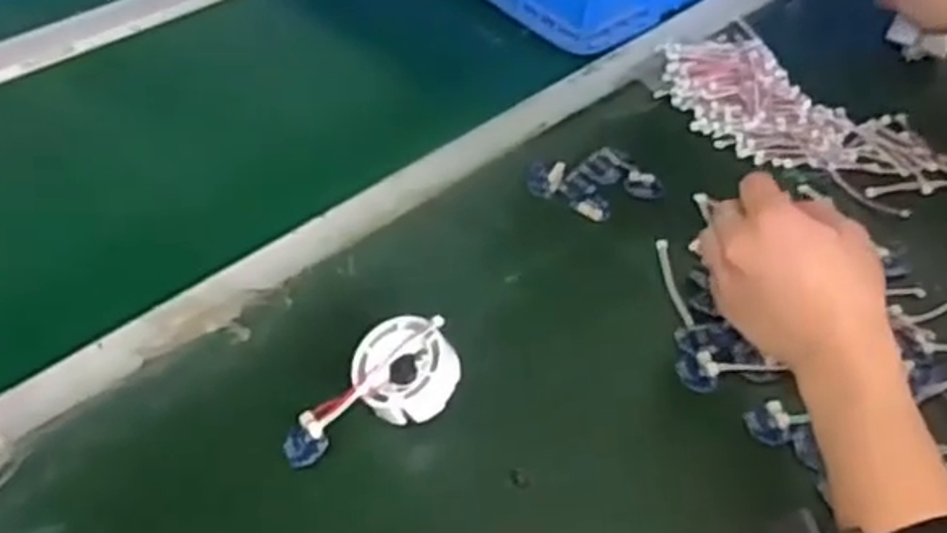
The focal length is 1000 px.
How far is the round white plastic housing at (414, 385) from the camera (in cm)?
55.4
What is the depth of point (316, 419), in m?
0.529
